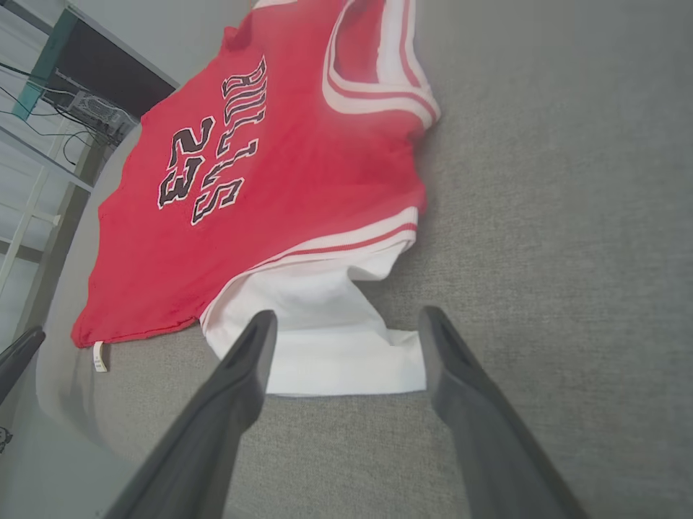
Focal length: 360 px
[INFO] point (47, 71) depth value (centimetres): 102.9
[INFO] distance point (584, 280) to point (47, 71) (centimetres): 145.3
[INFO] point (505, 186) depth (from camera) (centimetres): 14.5
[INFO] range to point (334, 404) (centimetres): 17.0
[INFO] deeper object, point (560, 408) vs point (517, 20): point (517, 20)
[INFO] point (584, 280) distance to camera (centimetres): 12.1
